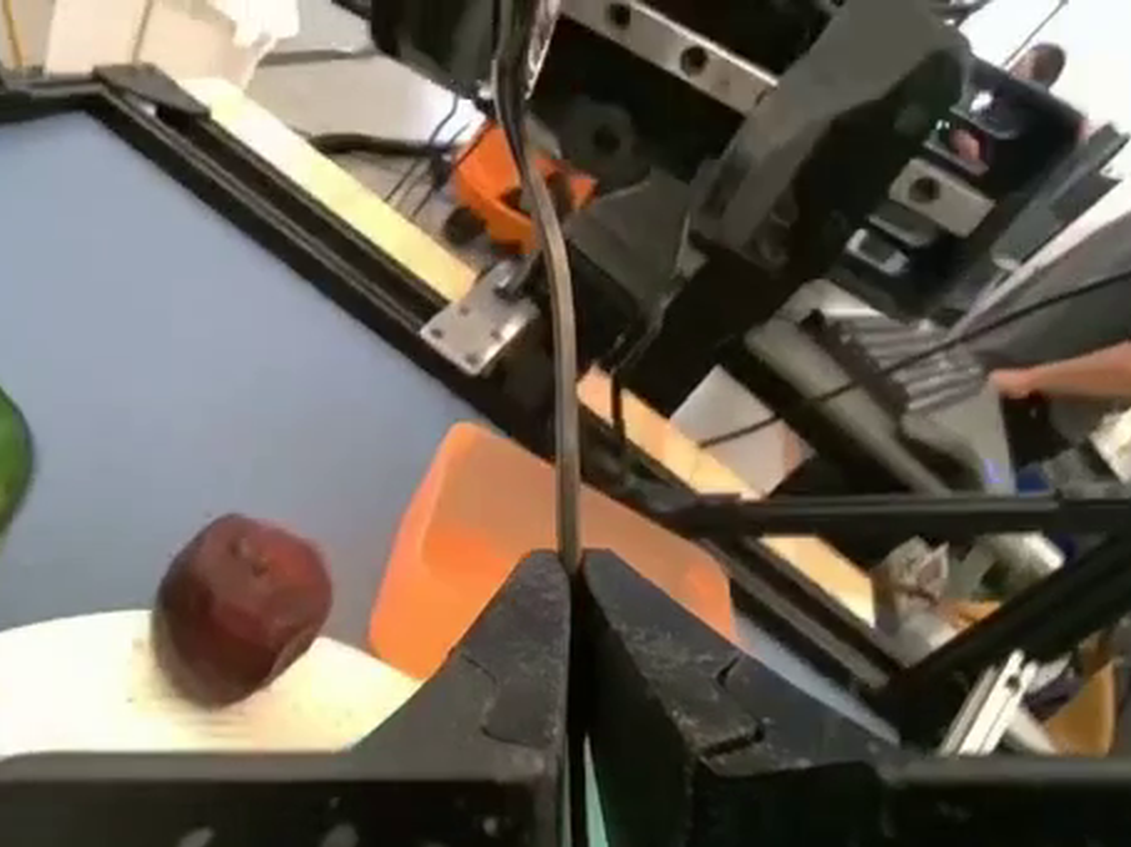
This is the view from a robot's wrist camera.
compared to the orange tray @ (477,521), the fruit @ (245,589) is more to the left in this shot.
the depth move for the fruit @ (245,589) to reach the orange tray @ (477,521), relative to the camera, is farther
